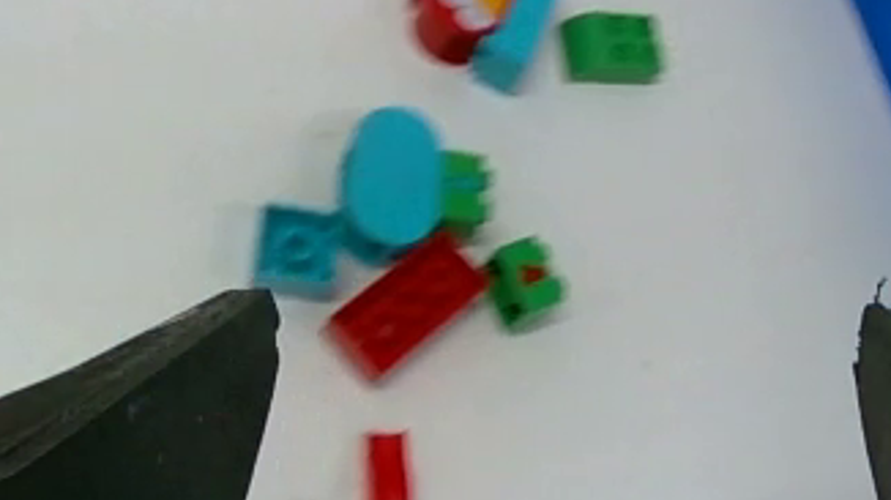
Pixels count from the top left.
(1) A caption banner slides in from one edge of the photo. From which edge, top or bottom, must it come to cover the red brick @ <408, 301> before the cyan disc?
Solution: bottom
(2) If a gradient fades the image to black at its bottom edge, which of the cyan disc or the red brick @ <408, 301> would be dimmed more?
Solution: the red brick
